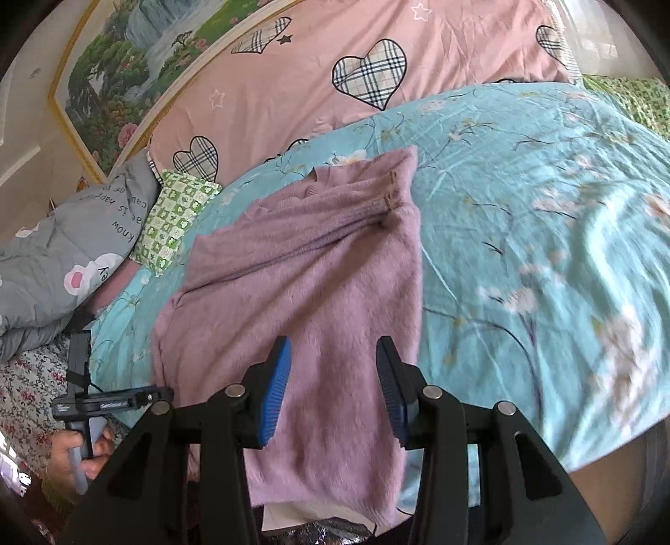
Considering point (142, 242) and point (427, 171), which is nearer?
point (427, 171)

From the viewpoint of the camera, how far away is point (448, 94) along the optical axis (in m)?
0.447

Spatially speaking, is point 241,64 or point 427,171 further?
point 241,64

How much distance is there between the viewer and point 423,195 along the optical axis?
0.297 m

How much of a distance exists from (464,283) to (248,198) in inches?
22.25

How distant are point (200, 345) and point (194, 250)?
0.298m

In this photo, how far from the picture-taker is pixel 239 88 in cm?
52.4

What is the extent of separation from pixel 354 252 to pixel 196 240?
42.7 centimetres

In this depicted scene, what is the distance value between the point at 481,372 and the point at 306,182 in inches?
17.97

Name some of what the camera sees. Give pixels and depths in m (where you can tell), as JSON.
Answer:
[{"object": "grey quilt", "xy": [63, 260]}, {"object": "sweater", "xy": [302, 293], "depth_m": 0.275}, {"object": "green checked pillow", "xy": [176, 218], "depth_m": 0.712}]

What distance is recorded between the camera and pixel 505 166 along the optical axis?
0.811 feet

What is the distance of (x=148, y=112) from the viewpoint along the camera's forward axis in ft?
2.516

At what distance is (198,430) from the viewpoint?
0.062 m

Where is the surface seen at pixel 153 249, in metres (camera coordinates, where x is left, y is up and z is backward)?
(0.575, 0.087, -0.686)

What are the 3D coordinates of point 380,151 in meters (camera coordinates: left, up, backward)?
(-0.094, 0.243, -0.452)

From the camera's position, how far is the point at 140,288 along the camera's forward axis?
2.174ft

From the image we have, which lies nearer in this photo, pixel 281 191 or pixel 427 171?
pixel 427 171

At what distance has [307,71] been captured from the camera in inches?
19.29
